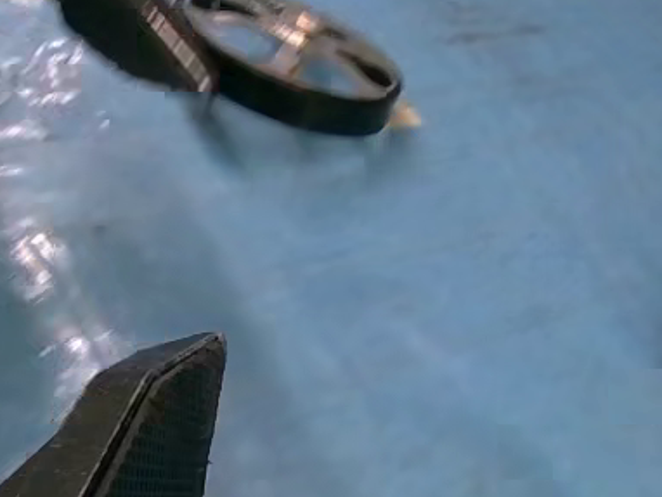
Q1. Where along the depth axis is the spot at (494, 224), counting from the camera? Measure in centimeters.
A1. Approx. 23.2 centimeters.

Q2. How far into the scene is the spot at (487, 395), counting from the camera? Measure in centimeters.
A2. Approx. 17.7 centimeters.

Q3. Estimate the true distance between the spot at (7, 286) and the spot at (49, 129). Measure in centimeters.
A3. Approx. 7.3 centimeters.

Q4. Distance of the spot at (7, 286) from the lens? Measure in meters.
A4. Approx. 0.191 meters.

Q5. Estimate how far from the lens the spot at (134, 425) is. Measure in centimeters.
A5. Approx. 7.2 centimeters.

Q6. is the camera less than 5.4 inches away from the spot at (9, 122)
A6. Nope.

